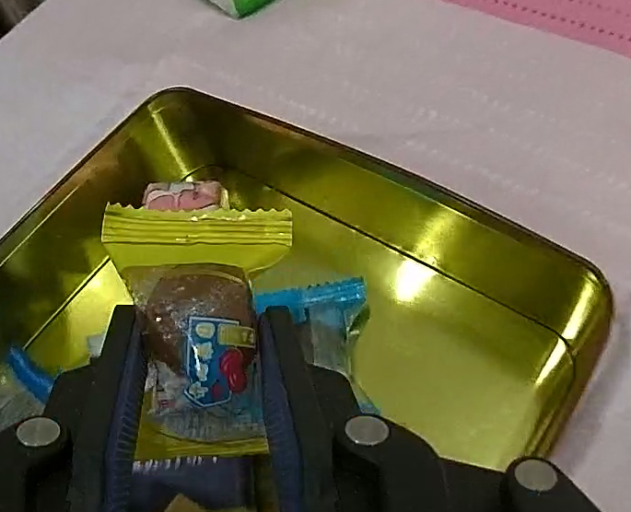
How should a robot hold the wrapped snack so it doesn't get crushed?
Gently, with a light grip
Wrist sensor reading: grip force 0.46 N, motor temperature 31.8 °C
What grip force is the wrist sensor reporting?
The grip force is 0.46 N.
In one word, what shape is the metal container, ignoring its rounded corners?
Rectangular
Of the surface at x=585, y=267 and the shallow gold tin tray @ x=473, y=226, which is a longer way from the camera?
the shallow gold tin tray @ x=473, y=226
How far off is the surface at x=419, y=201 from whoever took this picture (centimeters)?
16.5 centimetres
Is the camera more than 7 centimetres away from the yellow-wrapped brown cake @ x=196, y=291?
yes
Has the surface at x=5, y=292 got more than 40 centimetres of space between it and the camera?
no
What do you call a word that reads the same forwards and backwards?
A palindrome
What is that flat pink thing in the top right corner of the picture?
It is a flat pink sheet with rows of small dash-like marks along it.
